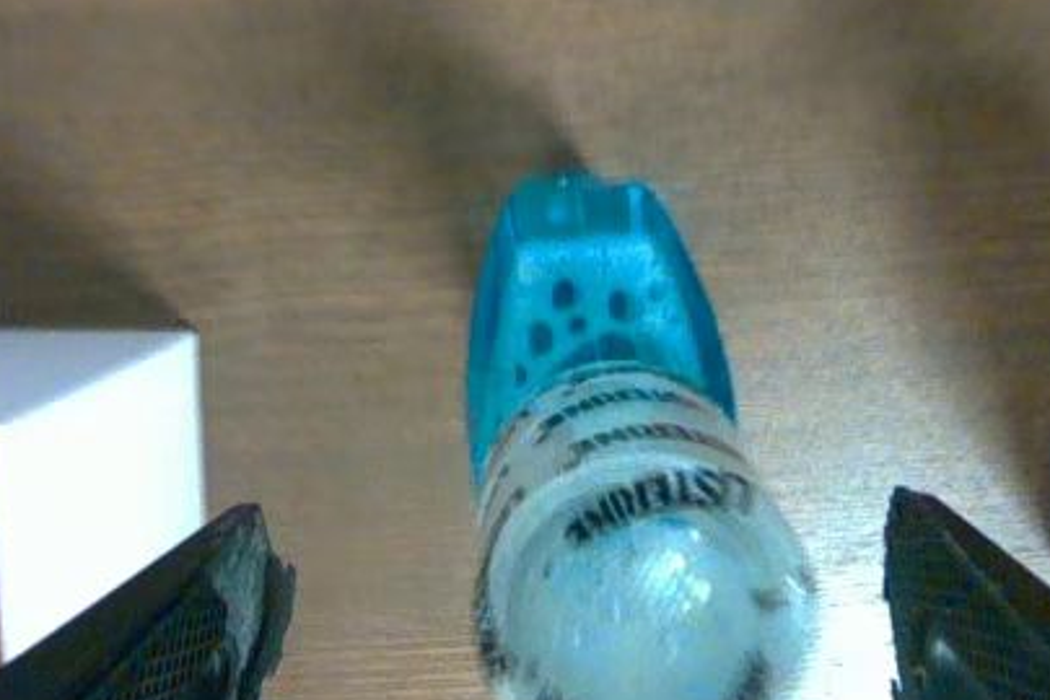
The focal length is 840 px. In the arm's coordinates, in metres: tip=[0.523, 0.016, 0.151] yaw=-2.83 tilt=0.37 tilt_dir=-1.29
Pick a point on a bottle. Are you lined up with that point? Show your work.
Bottle: pixel (646, 592)
Going straight down, the gripper lands at: (541, 329)
Gap right in the image ≈ 0.011 m
Gap up in the image ≈ -0.004 m
Image right, in the arm's axes = (cos(yaw), sin(yaw)) = (cos(-2.83), sin(-2.83)) = (-0.952, -0.307)
Image up, in the arm's axes = (-sin(yaw), cos(yaw)) = (0.307, -0.952)
Move = gap right · image right + gap up · image up = 0.011 · (-0.952, -0.307) + (-0.004) · (0.307, -0.952) = (-0.012, 0.000) m
New position = tip + move = (0.523, 0.016) + (-0.012, 0.000) = (0.511, 0.016) m
Length of the move = √((-0.012)² + 0.000²) = 0.012 m
Lined up (within 0.02 m)? 0.012 < 0.02, so yes
